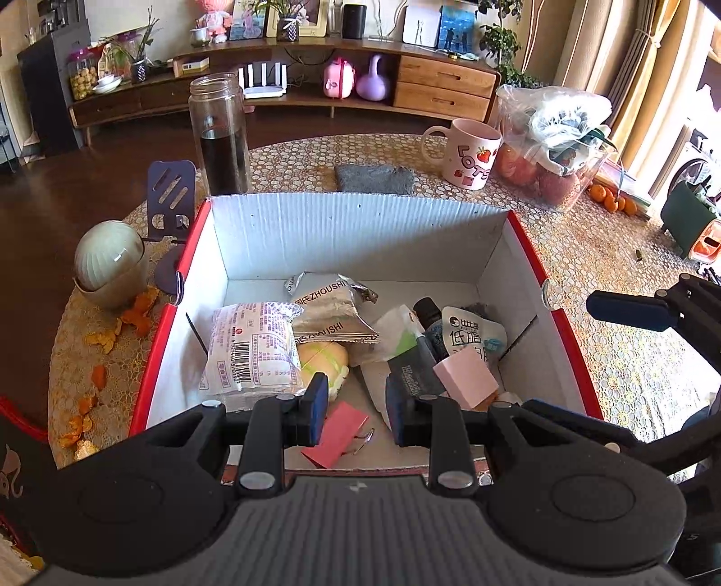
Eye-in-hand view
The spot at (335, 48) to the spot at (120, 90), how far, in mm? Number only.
1237

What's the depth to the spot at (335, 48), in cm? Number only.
130.5

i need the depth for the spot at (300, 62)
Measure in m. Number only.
1.557

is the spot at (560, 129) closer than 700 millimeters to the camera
yes

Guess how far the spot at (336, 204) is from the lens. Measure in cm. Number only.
27.9

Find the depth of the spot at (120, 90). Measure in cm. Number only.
127.4

